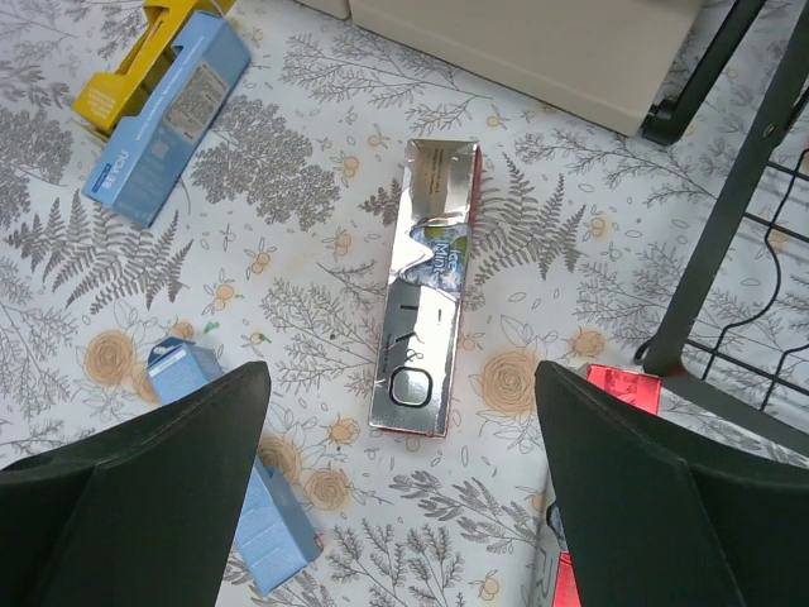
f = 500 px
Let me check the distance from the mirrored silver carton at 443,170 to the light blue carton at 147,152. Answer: 0.209 metres.
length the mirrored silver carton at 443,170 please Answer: 0.183 metres.
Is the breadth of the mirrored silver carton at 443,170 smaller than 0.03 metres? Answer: No.
